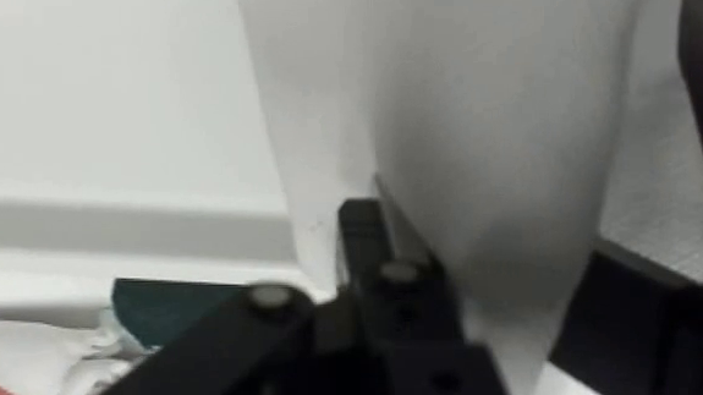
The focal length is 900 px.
[request] Given the point at (164, 362) and the point at (66, 65), return the one farther from the camera.
[reply] The point at (66, 65).
[request] What's the distance from my viewpoint to the point at (95, 303)? (Unit: mm)
[reply] 401 millimeters.
[request] distance from camera to the point at (407, 296)? (Unit: mm)
[reply] 123 millimeters.
[request] what is distance of the point at (177, 195) to the camera
(Unit: mm)
[reply] 352 millimeters.
[request] How far is the point at (177, 195) located from the point at (95, 303)? (Unit: mm)
[reply] 83 millimeters.
[request] Checking: how far is the point at (512, 252) from my camera right now? (Unit: mm)
[reply] 140 millimeters.
